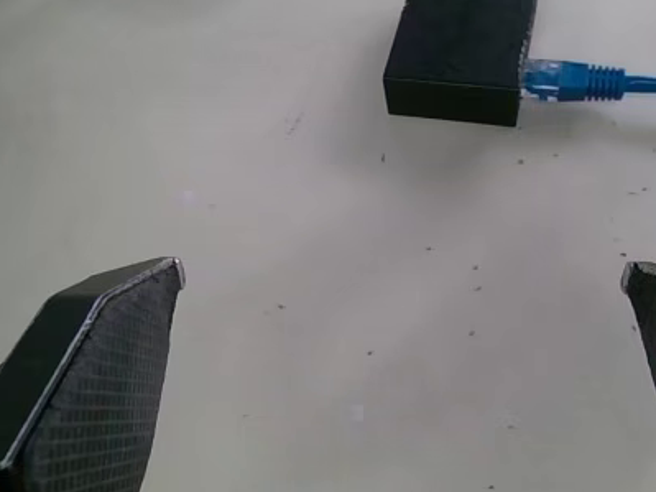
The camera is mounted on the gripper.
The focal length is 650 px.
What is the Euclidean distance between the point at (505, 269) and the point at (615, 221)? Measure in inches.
1.4
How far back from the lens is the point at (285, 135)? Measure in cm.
22.9
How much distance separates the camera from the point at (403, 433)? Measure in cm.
16.2
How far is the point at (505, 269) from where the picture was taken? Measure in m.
0.184
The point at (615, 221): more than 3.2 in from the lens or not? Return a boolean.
True
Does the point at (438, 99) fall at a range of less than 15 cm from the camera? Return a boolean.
False
